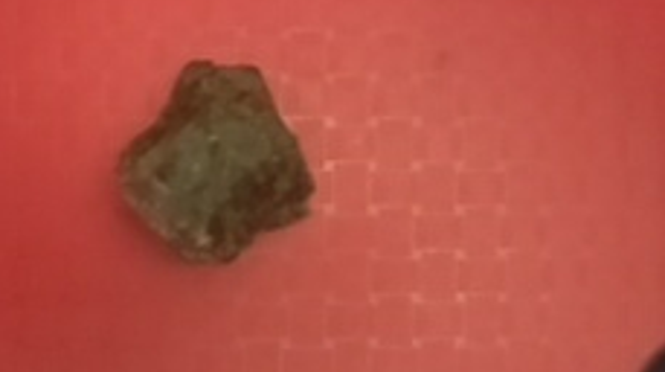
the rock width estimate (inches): 1.2
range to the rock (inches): 6.4
